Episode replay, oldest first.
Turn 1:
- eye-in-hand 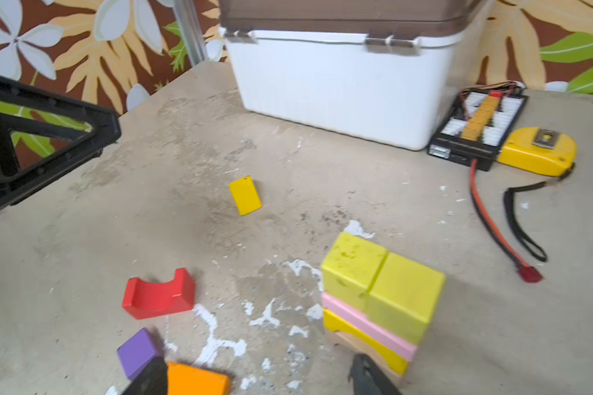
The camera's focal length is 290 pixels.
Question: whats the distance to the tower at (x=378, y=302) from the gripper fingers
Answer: 9 centimetres.

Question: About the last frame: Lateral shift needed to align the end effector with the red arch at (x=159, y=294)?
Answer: Left: 10 centimetres.

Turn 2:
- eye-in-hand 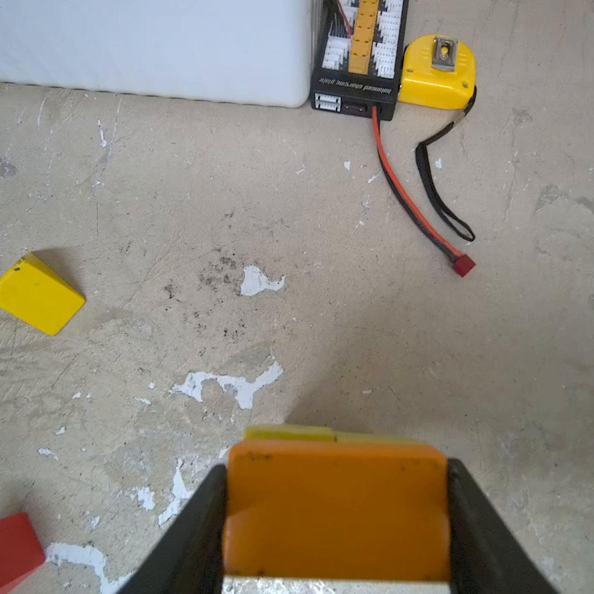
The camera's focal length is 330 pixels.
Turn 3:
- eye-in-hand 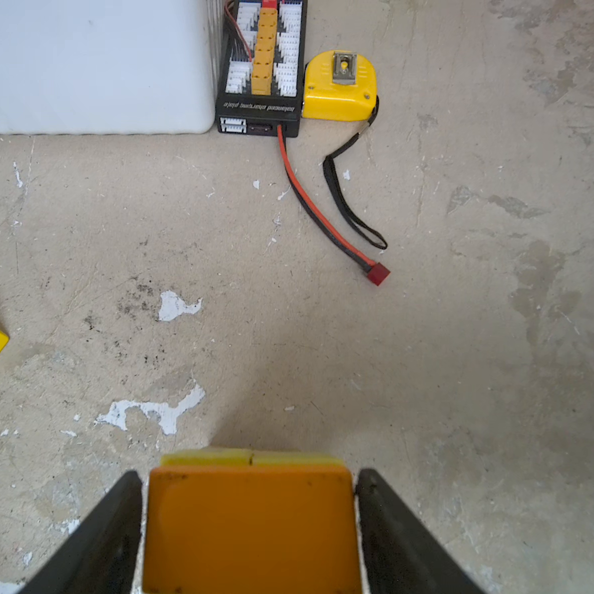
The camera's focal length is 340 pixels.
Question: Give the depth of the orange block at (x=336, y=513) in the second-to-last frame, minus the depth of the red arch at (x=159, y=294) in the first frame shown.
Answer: -21 centimetres.

